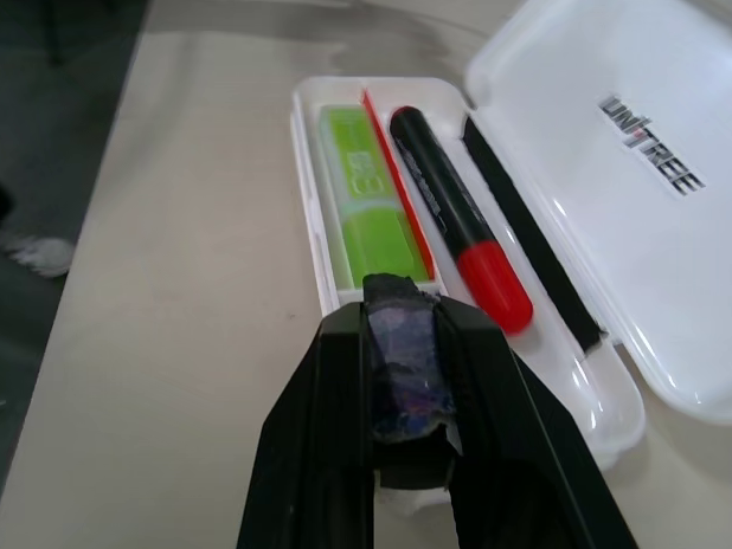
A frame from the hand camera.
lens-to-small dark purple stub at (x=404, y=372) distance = 8 centimeters
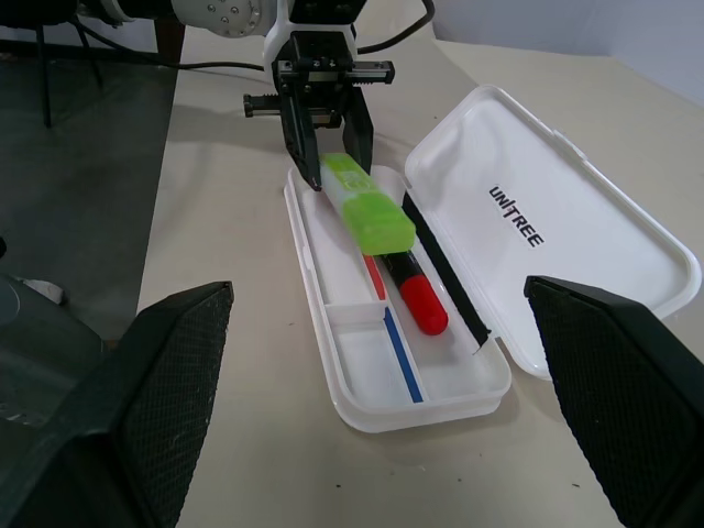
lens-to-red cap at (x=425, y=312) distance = 23 centimeters
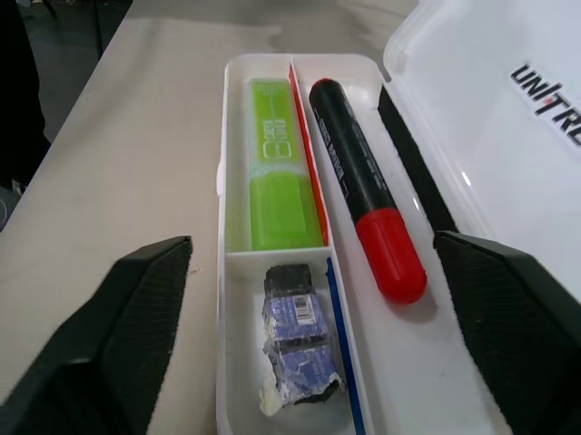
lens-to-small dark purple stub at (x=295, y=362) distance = 10 centimeters
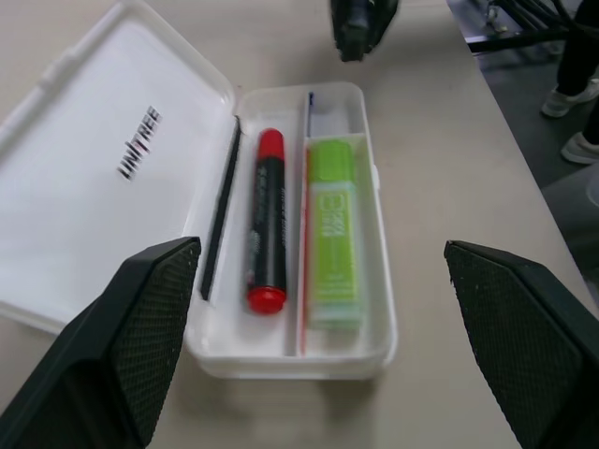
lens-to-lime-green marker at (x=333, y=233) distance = 18 centimeters
